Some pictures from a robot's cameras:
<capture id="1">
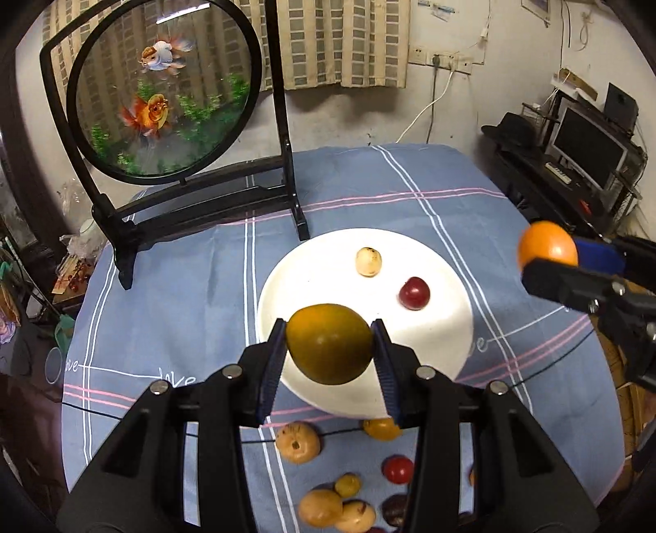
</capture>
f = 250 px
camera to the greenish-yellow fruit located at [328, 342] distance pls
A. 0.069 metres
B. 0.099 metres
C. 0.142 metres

B.

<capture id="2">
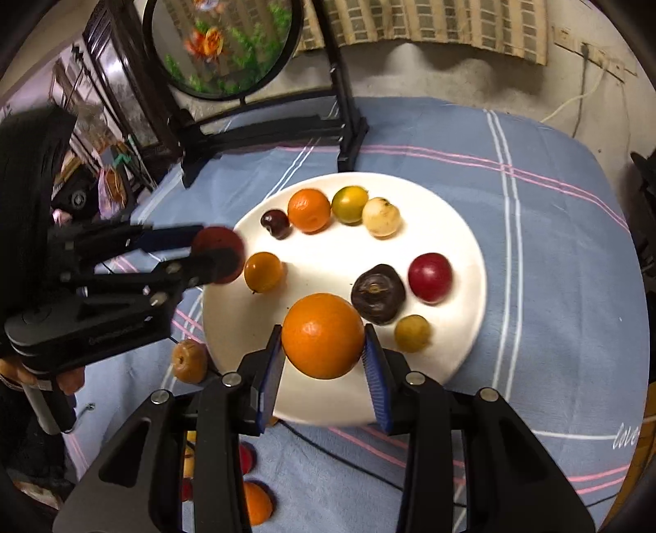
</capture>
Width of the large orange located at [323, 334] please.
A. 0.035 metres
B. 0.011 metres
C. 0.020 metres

A.

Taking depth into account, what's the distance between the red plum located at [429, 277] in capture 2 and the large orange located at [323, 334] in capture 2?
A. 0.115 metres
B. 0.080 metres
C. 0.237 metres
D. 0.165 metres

A.

